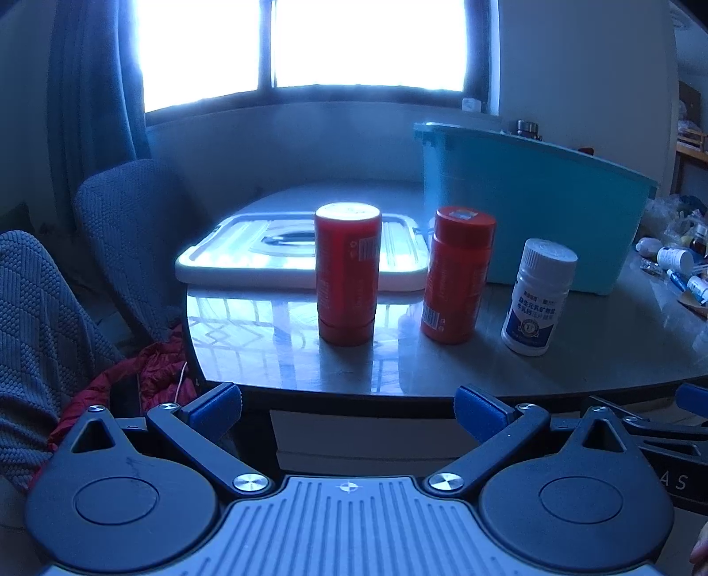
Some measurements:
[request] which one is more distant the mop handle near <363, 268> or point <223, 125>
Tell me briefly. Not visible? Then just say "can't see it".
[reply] can't see it
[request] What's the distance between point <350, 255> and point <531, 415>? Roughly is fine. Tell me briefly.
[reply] ~165 millimetres
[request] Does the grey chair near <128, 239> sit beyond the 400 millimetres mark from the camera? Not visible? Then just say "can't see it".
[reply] Yes.
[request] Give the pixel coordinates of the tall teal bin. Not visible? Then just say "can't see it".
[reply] <531, 200>
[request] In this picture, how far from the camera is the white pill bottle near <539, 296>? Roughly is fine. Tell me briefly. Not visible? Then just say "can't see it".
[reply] It's 230 millimetres away.
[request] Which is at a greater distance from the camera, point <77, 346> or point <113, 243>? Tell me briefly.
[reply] I'd go with point <113, 243>.
